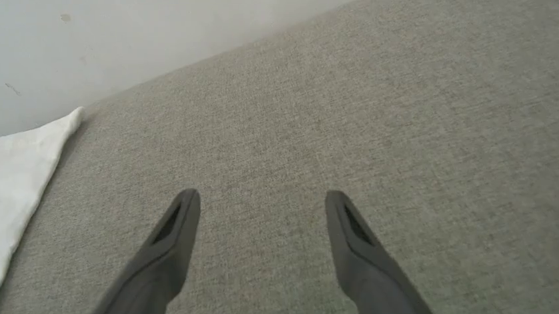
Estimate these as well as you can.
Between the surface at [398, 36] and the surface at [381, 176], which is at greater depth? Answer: the surface at [398, 36]
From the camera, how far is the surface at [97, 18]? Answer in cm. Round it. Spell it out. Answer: thirty-five centimetres
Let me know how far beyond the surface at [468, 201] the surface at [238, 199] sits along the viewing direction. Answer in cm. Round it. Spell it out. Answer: three centimetres
